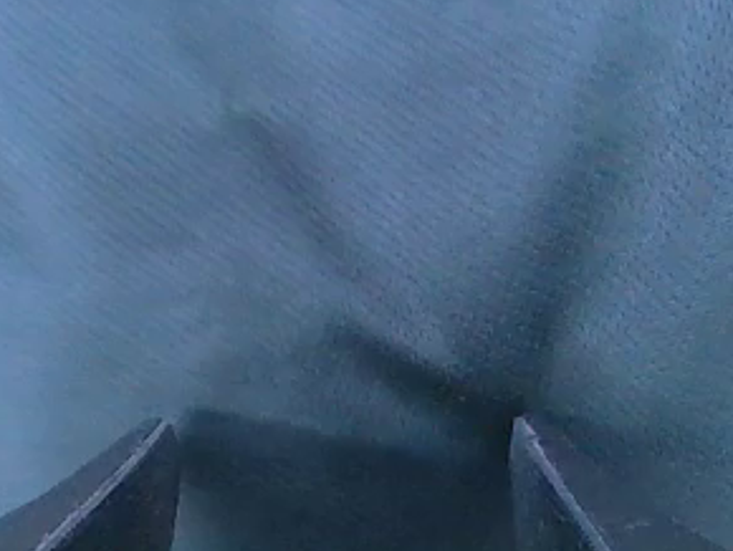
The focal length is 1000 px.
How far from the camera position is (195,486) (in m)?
0.175

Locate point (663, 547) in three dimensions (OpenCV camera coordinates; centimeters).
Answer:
(2.8, 2.5, 9.2)

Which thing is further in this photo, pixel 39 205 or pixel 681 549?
pixel 39 205

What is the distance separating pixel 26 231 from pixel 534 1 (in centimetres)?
9.6

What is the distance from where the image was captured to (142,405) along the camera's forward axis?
0.574 feet

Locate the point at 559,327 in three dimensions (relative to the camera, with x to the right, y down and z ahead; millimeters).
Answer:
(31, 8, 158)

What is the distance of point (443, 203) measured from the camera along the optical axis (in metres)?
0.159

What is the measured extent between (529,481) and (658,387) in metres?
0.037

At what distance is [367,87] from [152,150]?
0.039m

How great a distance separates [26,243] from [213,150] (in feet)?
0.129

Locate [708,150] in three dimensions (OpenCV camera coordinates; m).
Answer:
(0.052, -0.019, 0.150)

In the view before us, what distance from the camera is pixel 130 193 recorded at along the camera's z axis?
0.568ft

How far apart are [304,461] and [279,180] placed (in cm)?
4.8

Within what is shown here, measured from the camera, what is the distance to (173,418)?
17.3 centimetres

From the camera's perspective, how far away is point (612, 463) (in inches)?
6.30

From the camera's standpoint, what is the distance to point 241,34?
0.166 m

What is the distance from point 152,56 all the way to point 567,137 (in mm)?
71

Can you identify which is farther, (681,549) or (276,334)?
(276,334)

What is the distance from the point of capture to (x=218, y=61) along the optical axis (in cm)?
16.8

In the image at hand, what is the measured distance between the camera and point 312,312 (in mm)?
165

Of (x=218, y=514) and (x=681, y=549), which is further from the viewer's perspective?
(x=218, y=514)
